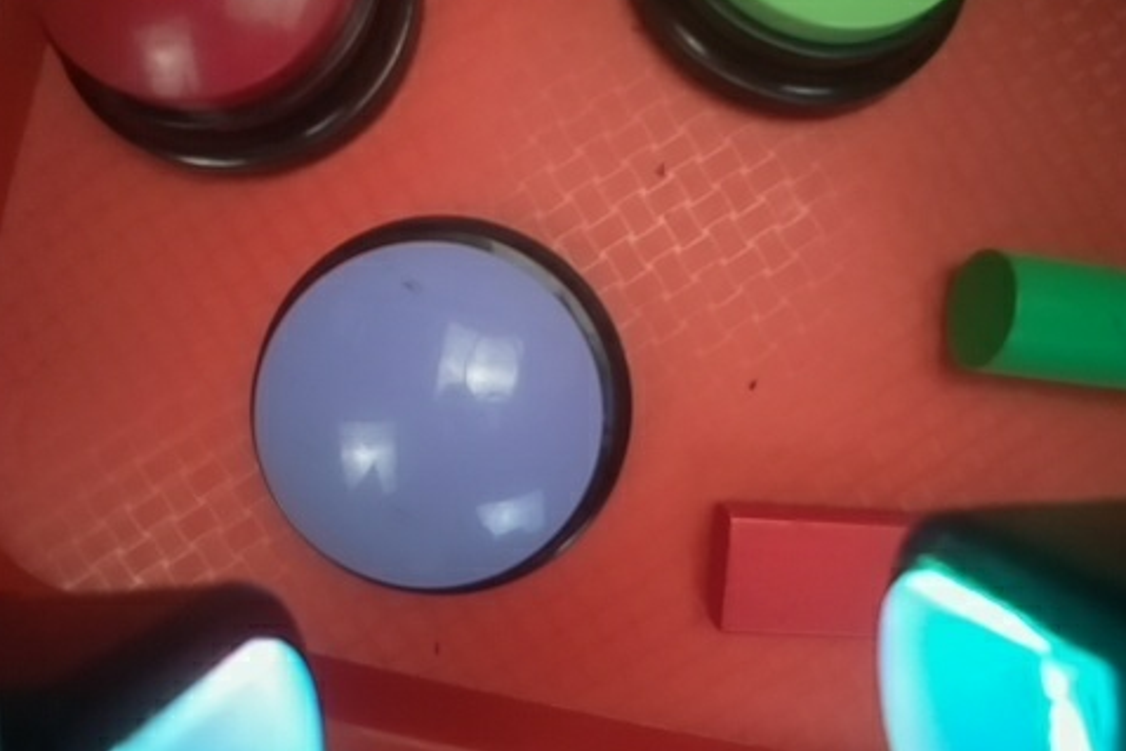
> If a tool must reach the red block at x=799, y=570 from the side not facing the purple button at x=444, y=387, is that left or right, from the camera's view?
Right
> If the gripper were lined up over the purple button at x=444, y=387 but meant to reach the red block at x=799, y=570, which way should it shift in the image, left or right?
Right
